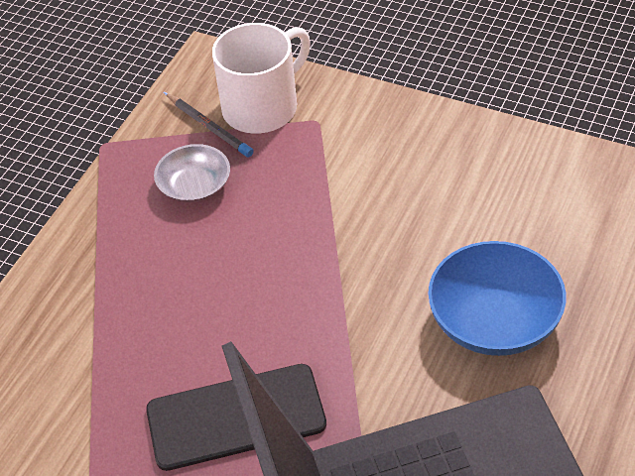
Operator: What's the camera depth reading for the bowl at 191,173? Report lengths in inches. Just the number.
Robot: 51.1
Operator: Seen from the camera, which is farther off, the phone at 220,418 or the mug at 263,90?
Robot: mug
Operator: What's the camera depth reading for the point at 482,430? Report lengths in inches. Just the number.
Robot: 42.1
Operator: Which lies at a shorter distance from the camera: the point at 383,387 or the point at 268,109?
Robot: point at 383,387
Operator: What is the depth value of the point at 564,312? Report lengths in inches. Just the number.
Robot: 45.8
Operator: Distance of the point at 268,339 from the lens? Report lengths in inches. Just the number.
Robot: 45.7
